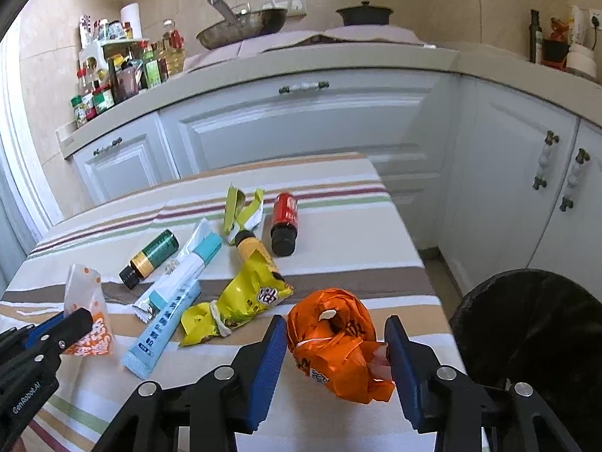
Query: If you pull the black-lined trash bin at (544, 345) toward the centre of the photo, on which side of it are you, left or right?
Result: left
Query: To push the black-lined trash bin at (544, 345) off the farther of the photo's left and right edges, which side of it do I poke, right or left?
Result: right
